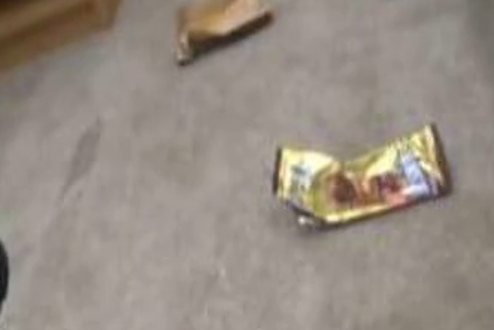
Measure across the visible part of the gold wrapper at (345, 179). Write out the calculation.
Real size ≈ 19.6 cm
Edge pixels: (275, 191), (446, 164)
Size in pixels = √((446 - 275)² + (191 - 164)²) = 173 px
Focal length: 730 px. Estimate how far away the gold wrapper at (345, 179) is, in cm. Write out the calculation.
Depth = focal length · real size / size in pixels = 730 · 19.6 / 173 = 82.7 cm
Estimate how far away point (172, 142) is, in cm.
111.6
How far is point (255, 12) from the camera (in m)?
1.25
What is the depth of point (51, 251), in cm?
103.6
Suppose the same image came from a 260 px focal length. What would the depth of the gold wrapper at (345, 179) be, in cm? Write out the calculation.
Depth = focal length · real size / size in pixels = 260 · 19.6 / 173 = 29.5 cm
